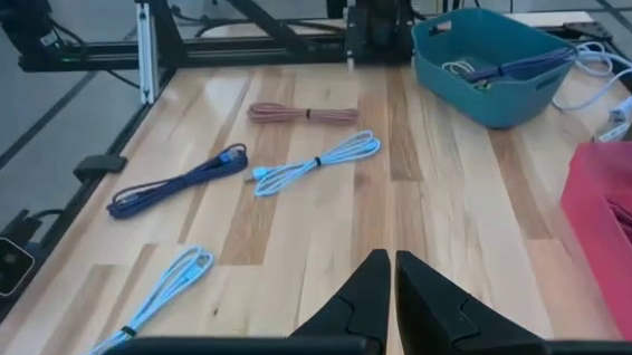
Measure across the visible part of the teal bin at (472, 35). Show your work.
Physical size ≈ 21.5 cm
Opposite edges: (412, 35), (553, 95)
Apparent size = √((553 − 412)² + (95 − 35)²) = 153 px
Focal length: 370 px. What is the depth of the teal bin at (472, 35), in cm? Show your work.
Distance from the camera = focal length × physical size / apparent size = 370 × 21.5 / 153 = 52.0 cm
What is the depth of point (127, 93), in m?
0.594
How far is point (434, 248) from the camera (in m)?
0.369
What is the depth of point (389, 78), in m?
0.586
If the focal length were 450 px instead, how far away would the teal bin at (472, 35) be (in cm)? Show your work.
Distance from the camera = focal length × physical size / apparent size = 450 × 21.5 / 153 = 63.2 cm
